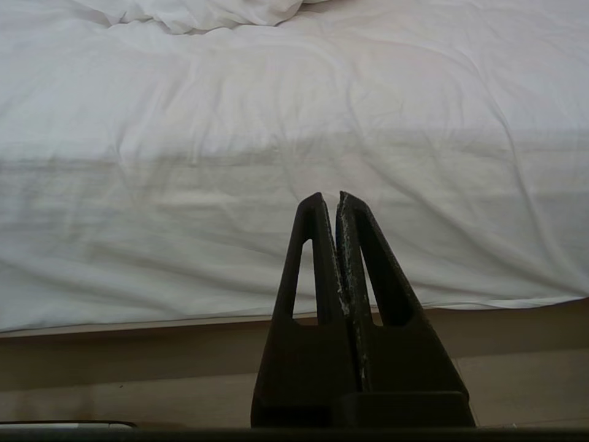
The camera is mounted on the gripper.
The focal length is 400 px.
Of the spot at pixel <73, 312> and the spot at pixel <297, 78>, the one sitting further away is the spot at pixel <73, 312>.
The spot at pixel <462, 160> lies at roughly 37 centimetres from the camera.
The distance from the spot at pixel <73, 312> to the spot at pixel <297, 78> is 37 centimetres.
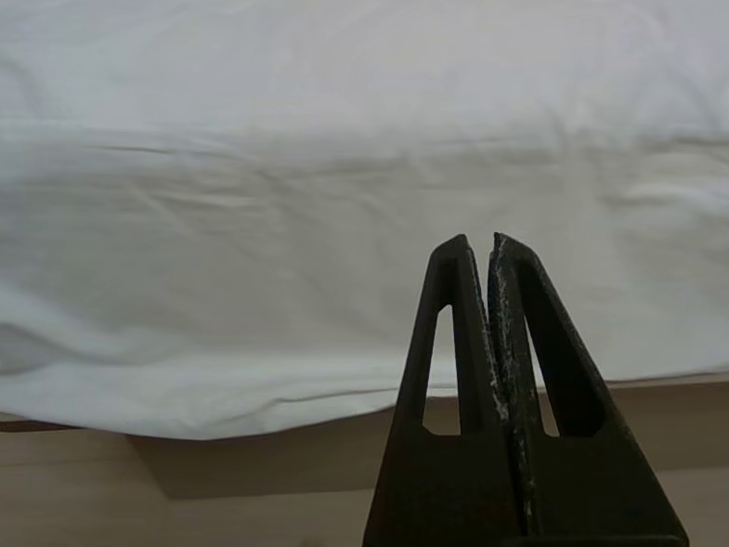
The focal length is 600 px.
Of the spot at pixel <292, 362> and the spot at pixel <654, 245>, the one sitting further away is the spot at pixel <292, 362>.
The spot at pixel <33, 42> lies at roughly 46 centimetres from the camera.
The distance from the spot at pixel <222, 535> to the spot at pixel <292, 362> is 36 centimetres.
